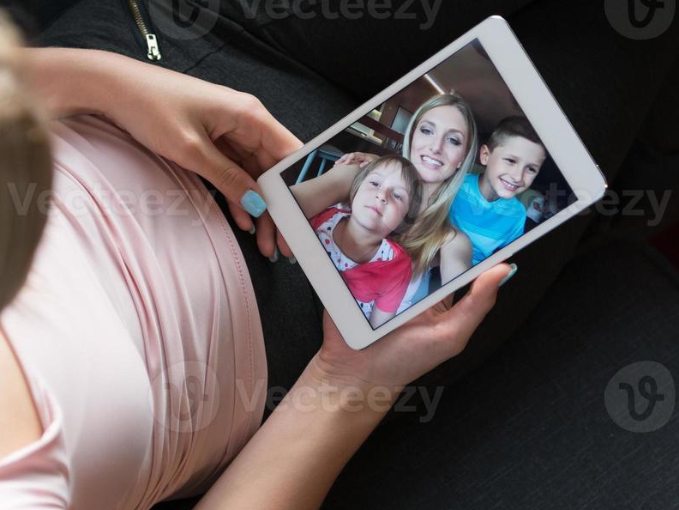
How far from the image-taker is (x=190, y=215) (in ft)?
2.91

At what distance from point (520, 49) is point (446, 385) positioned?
15.1 inches

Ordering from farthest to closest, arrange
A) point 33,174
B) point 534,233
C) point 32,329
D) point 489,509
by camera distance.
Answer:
point 489,509 > point 534,233 > point 32,329 > point 33,174

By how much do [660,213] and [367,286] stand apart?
53cm

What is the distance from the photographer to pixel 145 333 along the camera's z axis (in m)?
0.80

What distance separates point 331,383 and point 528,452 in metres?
0.26

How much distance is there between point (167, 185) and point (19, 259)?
0.37 meters

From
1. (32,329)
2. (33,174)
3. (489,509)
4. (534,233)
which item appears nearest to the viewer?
(33,174)

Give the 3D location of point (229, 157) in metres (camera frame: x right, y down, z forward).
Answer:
(-0.11, -0.10, 0.93)

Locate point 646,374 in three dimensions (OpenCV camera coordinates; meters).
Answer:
(0.34, 0.13, 1.07)

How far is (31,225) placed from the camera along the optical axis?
53 centimetres

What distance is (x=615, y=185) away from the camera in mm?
1213

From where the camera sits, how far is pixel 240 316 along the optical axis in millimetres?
870

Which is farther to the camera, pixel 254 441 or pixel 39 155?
pixel 254 441

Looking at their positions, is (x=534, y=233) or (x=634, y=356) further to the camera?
(x=634, y=356)

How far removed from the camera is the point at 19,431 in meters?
0.64

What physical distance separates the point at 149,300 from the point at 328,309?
183mm

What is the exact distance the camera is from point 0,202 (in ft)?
1.67

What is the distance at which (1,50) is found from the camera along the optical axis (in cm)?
53

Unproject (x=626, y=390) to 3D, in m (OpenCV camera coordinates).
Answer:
(0.32, 0.15, 1.07)

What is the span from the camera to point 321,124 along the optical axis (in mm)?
972

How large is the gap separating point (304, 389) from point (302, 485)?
92mm

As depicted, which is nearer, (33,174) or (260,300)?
(33,174)
